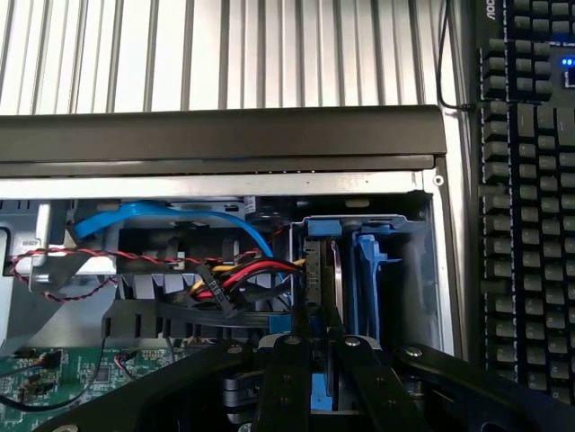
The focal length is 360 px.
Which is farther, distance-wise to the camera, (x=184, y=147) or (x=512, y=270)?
(x=512, y=270)

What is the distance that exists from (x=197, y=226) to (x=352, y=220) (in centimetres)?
10.6

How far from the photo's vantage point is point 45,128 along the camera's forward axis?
0.18m

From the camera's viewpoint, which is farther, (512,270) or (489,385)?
(512,270)

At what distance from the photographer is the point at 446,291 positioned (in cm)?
16.3

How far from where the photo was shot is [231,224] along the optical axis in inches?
9.02

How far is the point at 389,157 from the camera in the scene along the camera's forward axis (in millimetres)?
169

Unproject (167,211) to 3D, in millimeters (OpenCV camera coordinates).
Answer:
(-62, -4, 183)

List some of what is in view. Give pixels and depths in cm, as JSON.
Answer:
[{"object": "keyboard", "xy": [526, 180], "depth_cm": 30.6}, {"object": "disk", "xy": [325, 270], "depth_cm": 18.1}]

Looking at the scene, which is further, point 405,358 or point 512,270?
point 512,270

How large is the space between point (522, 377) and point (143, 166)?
318 millimetres

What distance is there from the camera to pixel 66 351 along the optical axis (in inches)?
12.19

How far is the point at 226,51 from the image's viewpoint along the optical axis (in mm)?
382

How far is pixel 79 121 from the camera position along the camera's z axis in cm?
17.9

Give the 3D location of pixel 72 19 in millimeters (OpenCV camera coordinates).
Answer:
(-240, -224, 391)

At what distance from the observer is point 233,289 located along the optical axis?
196 millimetres

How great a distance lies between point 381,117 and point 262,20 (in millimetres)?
285

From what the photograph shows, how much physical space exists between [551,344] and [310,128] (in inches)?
10.68
